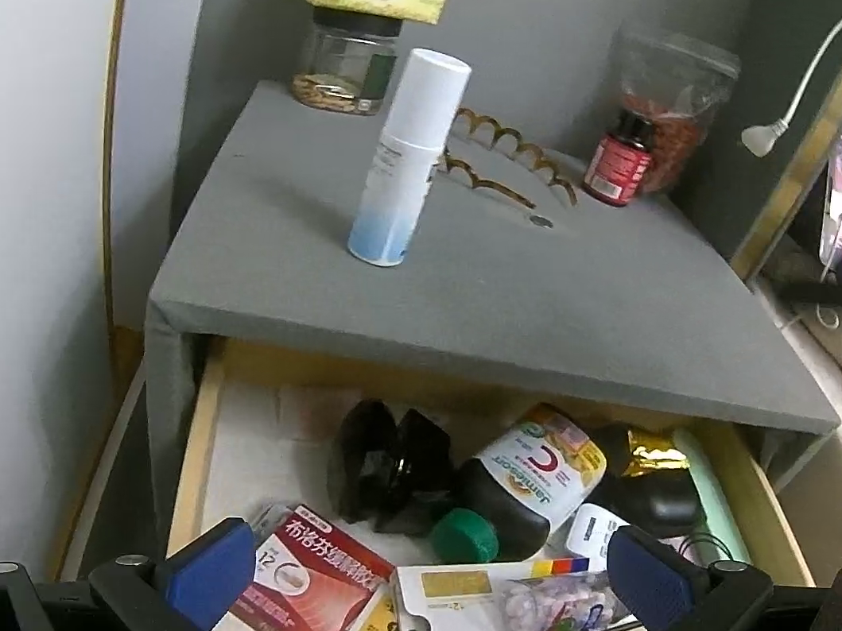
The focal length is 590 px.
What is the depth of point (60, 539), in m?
0.443
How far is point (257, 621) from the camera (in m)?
0.262
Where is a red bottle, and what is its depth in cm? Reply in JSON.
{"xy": [621, 160], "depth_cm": 50.0}
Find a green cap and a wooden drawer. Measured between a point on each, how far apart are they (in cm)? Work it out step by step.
Green cap: at (462, 537), depth: about 31.3 cm
Wooden drawer: at (233, 426), depth: about 35.2 cm
Gap across the image: about 15.2 cm
Depth gap = 35.2 - 31.3 = 3.9 cm
Straight-line distance = sqrt(gap across the image^2 + depth gap^2) = sqrt(15.2^2 + 3.9^2) = 15.7 cm
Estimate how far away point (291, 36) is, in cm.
46.2
